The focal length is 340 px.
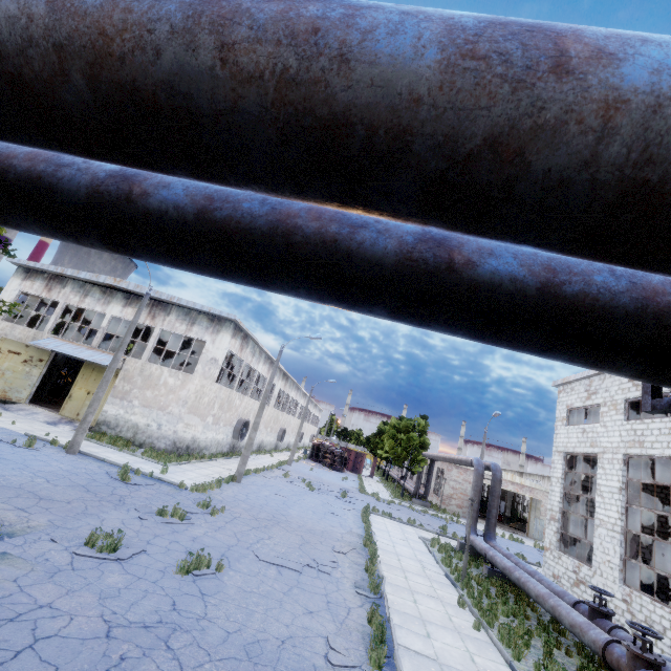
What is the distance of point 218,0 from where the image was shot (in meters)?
0.94

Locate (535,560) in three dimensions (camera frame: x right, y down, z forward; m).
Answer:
(14.04, 15.80, 23.58)

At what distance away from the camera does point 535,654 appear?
8.66 meters

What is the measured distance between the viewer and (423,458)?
116ft

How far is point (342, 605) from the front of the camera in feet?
29.5

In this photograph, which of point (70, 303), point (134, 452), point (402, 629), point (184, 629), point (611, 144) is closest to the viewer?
point (611, 144)

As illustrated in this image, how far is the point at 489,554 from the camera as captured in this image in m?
15.5

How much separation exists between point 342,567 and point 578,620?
22.9ft

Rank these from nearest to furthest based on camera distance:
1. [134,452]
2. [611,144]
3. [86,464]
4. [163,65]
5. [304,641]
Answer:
[611,144] < [163,65] < [304,641] < [86,464] < [134,452]

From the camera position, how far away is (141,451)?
20.3 meters

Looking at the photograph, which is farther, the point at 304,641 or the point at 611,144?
the point at 304,641

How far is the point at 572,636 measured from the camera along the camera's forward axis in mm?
11578

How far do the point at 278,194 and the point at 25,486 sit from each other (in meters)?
14.4

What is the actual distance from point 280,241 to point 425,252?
777 mm

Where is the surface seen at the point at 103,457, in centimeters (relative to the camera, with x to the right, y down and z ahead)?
(-1128, 593, 1630)

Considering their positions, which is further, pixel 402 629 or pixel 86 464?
pixel 86 464

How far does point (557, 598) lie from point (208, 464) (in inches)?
792

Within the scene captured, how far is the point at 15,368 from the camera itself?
2288 centimetres

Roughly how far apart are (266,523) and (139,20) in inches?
628

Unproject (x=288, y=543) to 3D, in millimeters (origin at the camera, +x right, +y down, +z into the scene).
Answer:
(-1736, 7744, 12484)

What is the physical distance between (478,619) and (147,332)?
145 ft

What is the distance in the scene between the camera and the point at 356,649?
7.26 m

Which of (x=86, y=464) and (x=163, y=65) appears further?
(x=86, y=464)
